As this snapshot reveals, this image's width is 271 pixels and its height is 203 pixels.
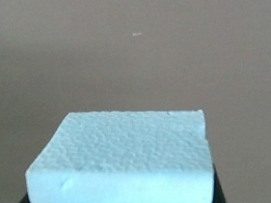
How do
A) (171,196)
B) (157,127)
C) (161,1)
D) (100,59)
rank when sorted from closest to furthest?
(171,196) → (157,127) → (161,1) → (100,59)

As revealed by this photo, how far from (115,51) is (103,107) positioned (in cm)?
8.5

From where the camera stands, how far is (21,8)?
21.18 inches

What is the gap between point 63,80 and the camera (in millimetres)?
567

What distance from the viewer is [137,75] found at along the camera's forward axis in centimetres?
54.7

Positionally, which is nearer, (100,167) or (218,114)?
(100,167)

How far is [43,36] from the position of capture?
0.548 m

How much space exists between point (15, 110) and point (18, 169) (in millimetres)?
97

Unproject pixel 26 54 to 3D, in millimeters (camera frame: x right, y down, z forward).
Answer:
(-152, -67, 562)

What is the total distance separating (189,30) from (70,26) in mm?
160

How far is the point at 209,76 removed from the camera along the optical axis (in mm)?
531

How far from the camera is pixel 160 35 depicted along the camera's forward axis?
52.1cm

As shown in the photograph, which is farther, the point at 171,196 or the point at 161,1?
the point at 161,1

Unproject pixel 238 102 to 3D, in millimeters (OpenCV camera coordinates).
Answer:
(137, 0, 538)

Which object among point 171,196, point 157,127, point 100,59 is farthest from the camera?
point 100,59

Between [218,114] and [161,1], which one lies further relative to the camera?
[218,114]

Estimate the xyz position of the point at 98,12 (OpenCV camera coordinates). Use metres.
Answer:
(-0.049, -0.118, 0.523)

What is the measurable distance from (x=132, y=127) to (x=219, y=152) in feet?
1.420

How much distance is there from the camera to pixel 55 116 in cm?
59.1

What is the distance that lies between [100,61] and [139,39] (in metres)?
0.063

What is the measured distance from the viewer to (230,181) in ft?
1.918

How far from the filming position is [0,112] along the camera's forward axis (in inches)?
23.76

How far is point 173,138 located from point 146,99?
412mm
